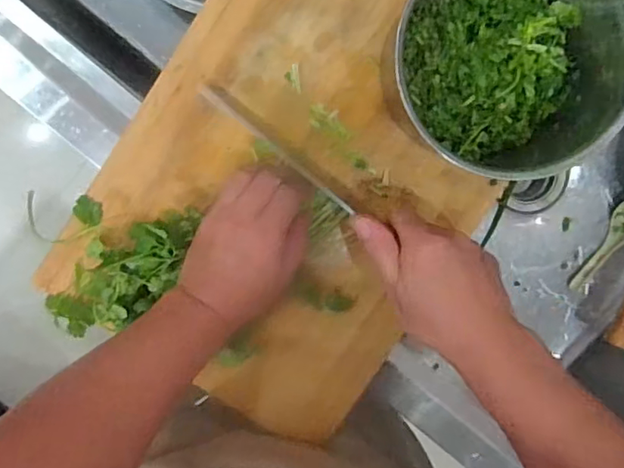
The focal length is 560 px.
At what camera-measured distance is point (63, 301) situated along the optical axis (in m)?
0.492

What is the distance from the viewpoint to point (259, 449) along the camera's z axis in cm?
52.0

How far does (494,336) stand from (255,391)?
0.249 metres

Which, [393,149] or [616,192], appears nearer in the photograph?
[393,149]

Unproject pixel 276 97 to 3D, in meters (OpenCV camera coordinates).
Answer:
(-0.032, -0.123, 0.494)

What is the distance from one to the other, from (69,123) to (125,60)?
0.296 m

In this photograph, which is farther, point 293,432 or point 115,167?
point 293,432

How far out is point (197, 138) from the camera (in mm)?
497

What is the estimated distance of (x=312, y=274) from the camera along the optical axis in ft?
1.716

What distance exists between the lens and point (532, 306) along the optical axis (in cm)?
88.6

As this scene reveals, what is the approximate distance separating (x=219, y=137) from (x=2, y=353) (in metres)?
1.200

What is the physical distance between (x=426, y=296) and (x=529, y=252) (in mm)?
523

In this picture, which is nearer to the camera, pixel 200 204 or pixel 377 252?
pixel 377 252

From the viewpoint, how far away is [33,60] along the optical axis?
500mm

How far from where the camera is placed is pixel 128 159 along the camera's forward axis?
1.610 ft

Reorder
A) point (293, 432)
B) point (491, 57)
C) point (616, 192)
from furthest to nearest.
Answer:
1. point (616, 192)
2. point (293, 432)
3. point (491, 57)

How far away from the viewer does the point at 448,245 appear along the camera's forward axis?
42.0 cm

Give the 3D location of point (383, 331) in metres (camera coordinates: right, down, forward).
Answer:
(0.065, 0.089, 0.533)

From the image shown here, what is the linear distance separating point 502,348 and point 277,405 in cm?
24.6

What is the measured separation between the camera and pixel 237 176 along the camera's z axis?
462mm

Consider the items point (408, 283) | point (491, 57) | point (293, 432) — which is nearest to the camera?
point (408, 283)

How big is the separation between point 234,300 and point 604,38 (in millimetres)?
387

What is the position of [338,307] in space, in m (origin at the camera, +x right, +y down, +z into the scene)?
(0.024, 0.067, 0.529)
